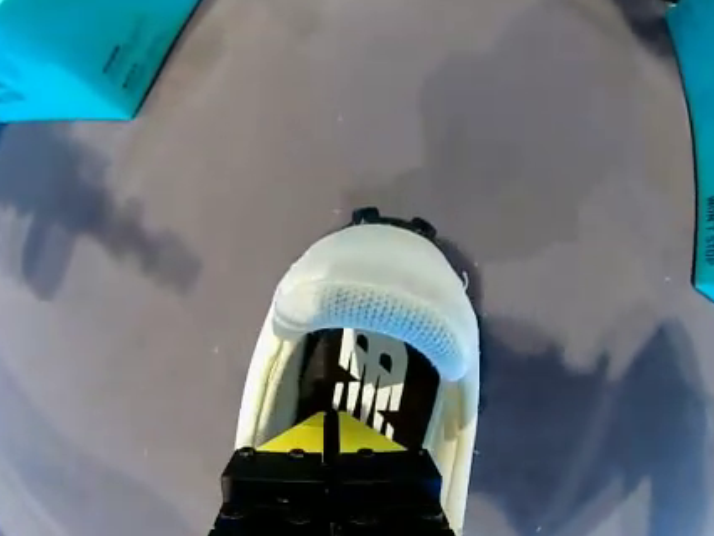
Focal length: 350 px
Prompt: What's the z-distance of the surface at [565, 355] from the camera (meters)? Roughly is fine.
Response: Looking through the camera, the surface at [565, 355] is about 0.17 m away.

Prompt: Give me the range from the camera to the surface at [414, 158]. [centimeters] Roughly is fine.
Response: The camera sees the surface at [414, 158] at a depth of 18 cm.

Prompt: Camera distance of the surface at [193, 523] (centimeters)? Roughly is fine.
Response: The surface at [193, 523] has a depth from the camera of 17 cm.

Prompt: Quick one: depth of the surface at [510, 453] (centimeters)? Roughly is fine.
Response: From where the picture was taken, the surface at [510, 453] is about 17 cm away.

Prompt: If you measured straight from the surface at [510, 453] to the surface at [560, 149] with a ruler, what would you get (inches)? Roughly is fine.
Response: The straight-line distance between the surface at [510, 453] and the surface at [560, 149] is 7 in.

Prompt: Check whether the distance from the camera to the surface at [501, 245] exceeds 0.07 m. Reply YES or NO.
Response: YES

